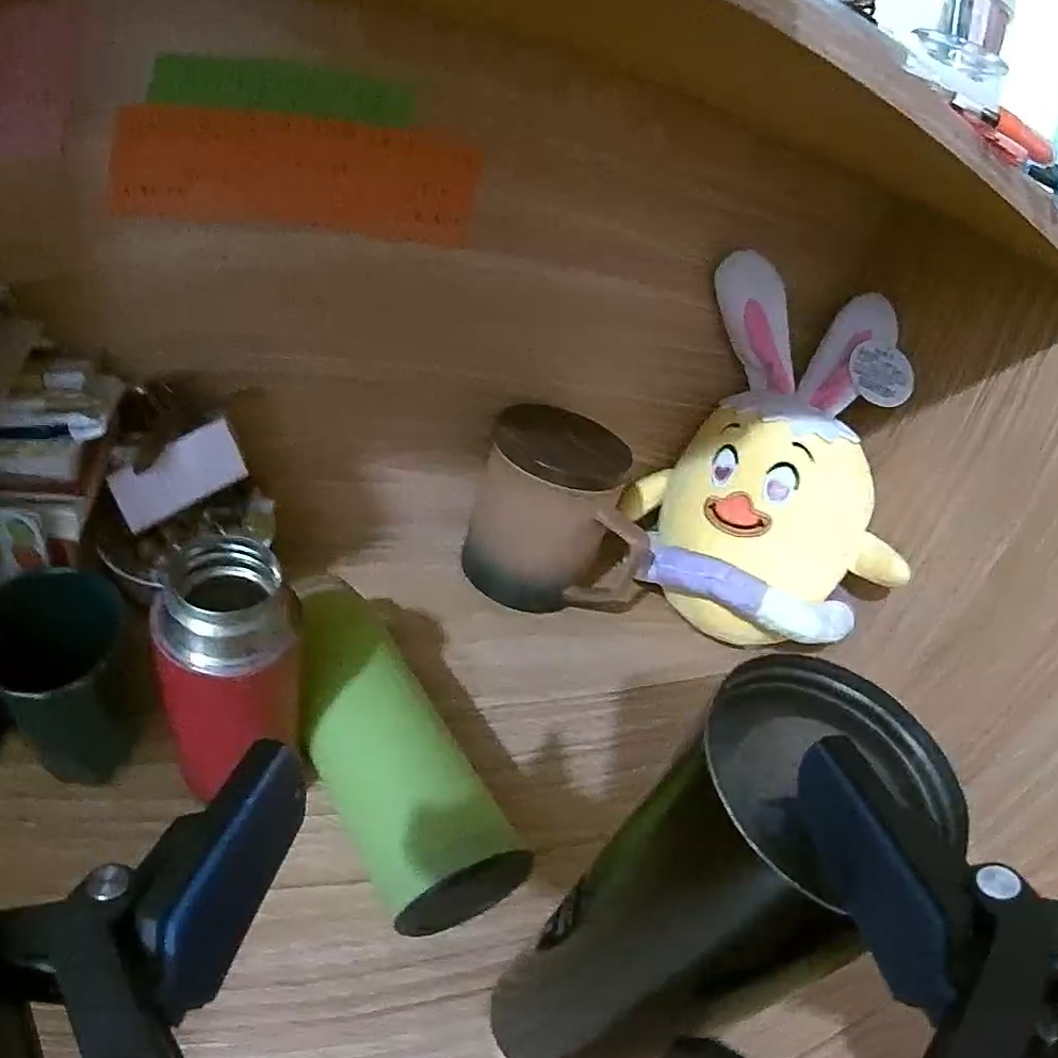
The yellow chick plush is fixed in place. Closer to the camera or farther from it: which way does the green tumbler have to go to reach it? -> Farther
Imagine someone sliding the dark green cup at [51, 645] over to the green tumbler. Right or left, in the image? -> Right
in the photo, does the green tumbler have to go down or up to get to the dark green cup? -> Up
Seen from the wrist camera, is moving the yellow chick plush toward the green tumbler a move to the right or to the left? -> Left
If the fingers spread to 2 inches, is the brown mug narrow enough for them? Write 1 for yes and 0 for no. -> 0
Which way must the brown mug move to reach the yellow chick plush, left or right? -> Right
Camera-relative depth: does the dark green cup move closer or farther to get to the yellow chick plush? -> Farther
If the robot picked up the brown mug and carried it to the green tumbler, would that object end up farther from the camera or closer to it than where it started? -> Closer
